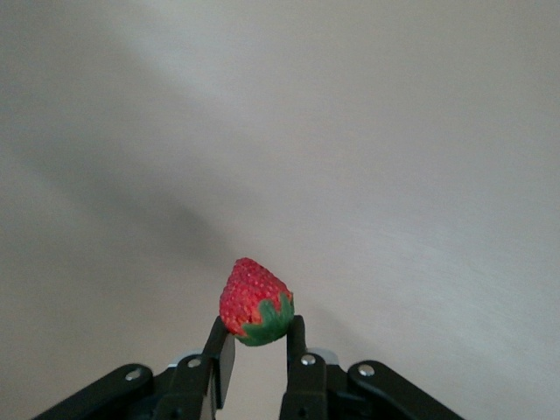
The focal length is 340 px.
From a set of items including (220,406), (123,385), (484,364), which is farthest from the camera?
(484,364)

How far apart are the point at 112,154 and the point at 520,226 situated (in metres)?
0.332

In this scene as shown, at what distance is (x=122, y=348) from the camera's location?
270 millimetres

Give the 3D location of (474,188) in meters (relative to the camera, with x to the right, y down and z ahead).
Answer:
(0.151, -0.018, 0.264)

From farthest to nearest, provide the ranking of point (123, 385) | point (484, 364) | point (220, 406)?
point (484, 364)
point (220, 406)
point (123, 385)

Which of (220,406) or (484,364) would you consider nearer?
(220,406)

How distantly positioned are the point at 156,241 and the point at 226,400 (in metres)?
0.136

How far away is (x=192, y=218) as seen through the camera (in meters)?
0.274

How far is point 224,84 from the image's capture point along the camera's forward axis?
0.916 feet

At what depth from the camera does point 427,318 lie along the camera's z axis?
26.0 centimetres

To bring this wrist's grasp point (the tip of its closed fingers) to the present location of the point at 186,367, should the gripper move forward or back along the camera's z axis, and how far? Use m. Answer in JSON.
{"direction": "back", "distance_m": 0.049}

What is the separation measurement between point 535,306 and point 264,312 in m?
0.238

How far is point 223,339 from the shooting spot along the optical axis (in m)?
0.139

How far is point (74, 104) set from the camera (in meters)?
0.284

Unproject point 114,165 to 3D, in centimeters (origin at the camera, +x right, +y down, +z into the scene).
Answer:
(-13.9, -3.8, 27.9)

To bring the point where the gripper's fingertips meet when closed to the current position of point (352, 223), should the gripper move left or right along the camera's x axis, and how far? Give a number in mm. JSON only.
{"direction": "right", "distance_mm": 66}

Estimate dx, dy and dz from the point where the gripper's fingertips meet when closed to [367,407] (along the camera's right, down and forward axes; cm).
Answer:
(3.6, -0.1, -6.3)

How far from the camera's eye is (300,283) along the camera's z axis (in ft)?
0.875

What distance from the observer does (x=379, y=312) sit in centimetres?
26.2

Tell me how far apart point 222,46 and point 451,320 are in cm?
28.7

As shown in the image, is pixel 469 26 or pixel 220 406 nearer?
pixel 220 406

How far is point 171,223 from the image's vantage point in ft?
0.900

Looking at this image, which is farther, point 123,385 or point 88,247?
point 88,247

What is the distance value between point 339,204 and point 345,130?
2.34 inches

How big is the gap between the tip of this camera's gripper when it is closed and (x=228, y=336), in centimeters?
2.3

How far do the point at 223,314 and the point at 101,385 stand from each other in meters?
0.049

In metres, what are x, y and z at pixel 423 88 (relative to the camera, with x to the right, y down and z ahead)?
(0.113, -0.099, 0.270)
